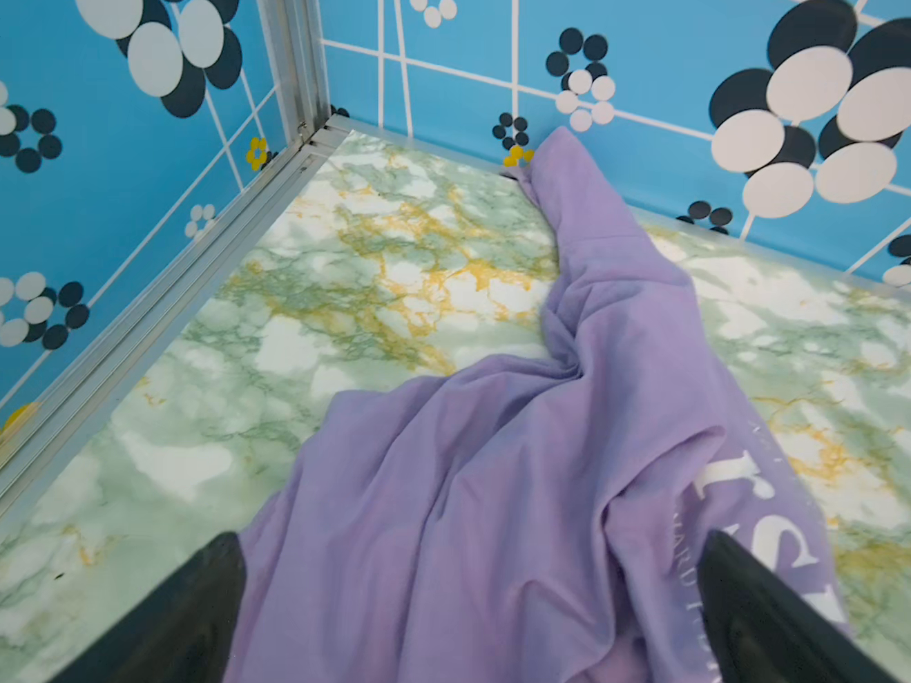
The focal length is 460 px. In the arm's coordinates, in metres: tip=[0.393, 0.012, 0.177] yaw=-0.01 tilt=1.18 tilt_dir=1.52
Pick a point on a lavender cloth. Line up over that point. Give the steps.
Lavender cloth: pixel (474, 545)
Where the gripper would land: (428, 648)
Error right in the image ≈ 0.023 m
Error up in the image ≈ 0.040 m
Image right, in the arm's axes = (cos(yaw), sin(yaw)) = (cos(-0.01), sin(-0.01)) = (1.000, -0.010)
Image up, in the arm's axes = (-sin(yaw), cos(yaw)) = (0.010, 1.000)
Move = error right · image right + error up · image up = 0.023 · (1.000, -0.010) + 0.040 · (0.010, 1.000) = (0.023, 0.040) m
Goal = tip + move = (0.393, 0.012) + (0.023, 0.040) = (0.416, 0.052) m
Length of the move = √(0.023² + 0.040²) = 0.046 m
Lined up before moving (within 0.02 m)? 0.046 ≥ 0.02, so no
